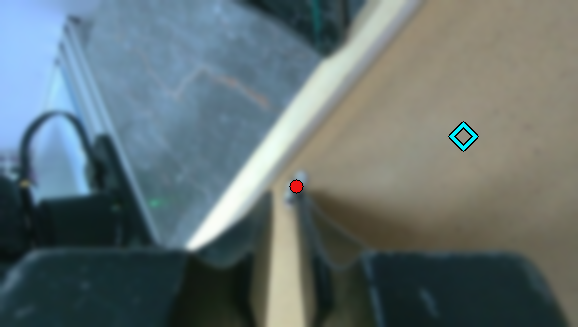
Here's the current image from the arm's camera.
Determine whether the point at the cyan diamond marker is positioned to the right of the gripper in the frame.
yes
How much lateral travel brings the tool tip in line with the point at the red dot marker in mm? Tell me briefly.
That's 6 millimetres right.
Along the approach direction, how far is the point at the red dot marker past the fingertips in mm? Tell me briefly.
7 millimetres.
